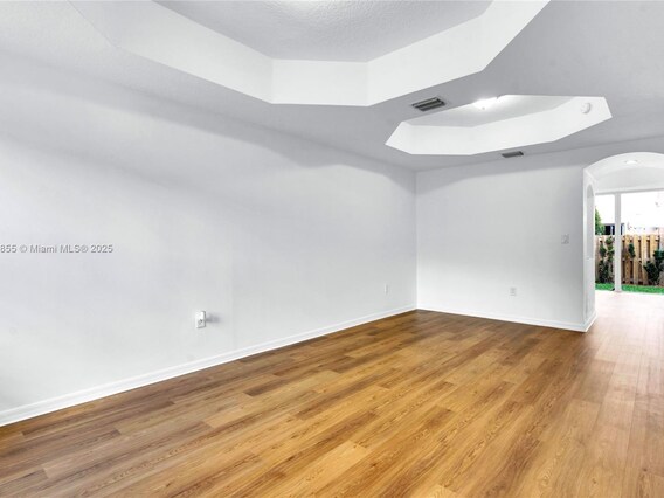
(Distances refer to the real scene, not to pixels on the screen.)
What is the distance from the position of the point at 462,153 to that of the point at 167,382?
14.6 ft

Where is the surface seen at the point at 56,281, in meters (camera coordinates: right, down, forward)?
(-1.92, 0.22, 2.48)

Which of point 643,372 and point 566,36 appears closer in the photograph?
point 566,36

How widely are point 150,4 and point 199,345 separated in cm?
264

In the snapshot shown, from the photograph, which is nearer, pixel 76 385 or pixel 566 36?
pixel 566 36

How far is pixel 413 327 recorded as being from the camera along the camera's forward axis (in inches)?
183

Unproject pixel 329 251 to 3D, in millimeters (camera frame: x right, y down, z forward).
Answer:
(-33, 36, 4450)

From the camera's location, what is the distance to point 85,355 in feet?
8.52

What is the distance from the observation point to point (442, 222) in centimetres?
571

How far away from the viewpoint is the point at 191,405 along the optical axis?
2538mm

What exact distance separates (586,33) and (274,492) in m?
2.95

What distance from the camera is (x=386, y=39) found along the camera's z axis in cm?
272

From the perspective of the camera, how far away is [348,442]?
2.03 meters

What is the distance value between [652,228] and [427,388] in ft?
29.6

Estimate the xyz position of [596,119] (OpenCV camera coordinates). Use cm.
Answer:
(269, -131, 353)

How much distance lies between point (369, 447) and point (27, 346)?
232 cm

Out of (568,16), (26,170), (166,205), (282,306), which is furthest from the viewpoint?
(282,306)

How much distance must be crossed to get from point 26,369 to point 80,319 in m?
0.41

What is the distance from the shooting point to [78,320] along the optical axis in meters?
2.57

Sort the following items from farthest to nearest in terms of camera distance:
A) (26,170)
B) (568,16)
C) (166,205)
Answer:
(166,205)
(26,170)
(568,16)

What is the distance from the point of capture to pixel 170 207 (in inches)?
119

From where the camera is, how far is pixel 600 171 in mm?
4973
